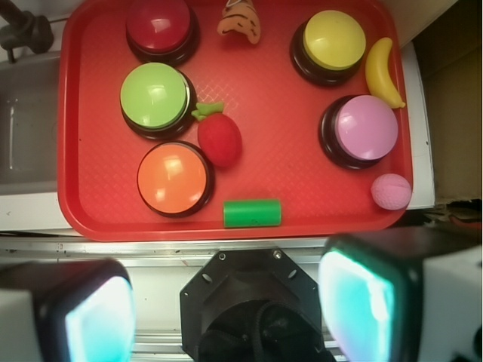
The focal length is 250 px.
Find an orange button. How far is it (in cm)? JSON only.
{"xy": [173, 178], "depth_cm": 26.3}
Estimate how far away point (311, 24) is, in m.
0.27
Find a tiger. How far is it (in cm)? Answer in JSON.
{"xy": [240, 21], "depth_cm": 26.2}
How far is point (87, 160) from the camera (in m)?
0.29
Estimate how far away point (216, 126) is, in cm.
26.1
